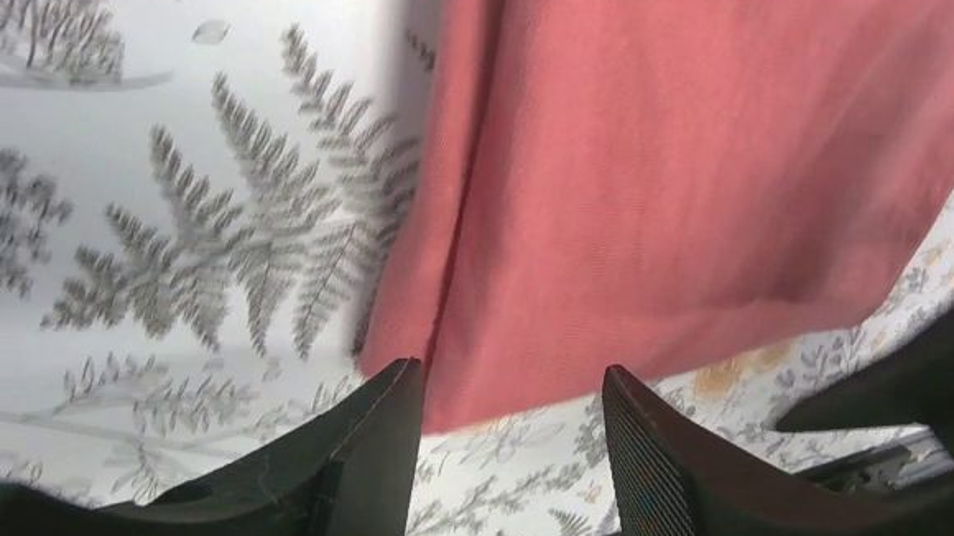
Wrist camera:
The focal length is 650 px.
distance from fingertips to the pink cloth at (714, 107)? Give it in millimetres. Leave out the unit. 106
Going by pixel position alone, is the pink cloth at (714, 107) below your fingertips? no
